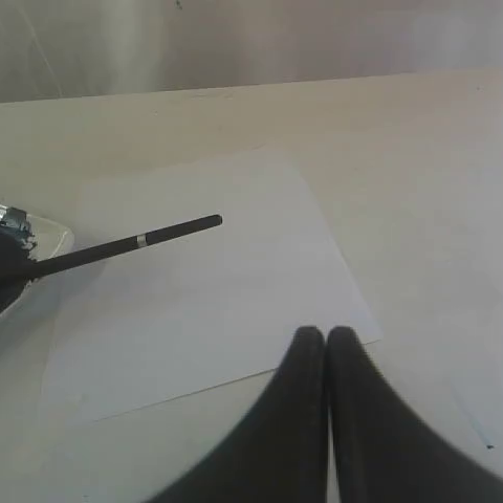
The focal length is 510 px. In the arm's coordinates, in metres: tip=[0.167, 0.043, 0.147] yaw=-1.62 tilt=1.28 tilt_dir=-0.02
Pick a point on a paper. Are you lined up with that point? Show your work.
Paper: pixel (212, 315)
Spot straight below the gripper: below the image
Error right in the image ≈ -0.084 m
Error up in the image ≈ 0.174 m
Image right, in the arm's axes = (cos(yaw), sin(yaw)) = (cos(-1.62), sin(-1.62)) = (-0.049, -0.999)
Image up, in the arm's axes = (-sin(yaw), cos(yaw)) = (0.999, -0.049)
Move = error right × image right + error up × image up = -0.084 × (-0.049, -0.999) + 0.174 × (0.999, -0.049) = (0.178, 0.075) m
New position = tip + move = (0.167, 0.043) + (0.178, 0.075) = (0.345, 0.118) m
Distance to move = √(0.178² + 0.075²) = 0.193 m
Lined up (within 0.02 m)? 0.193 ≥ 0.02, so no
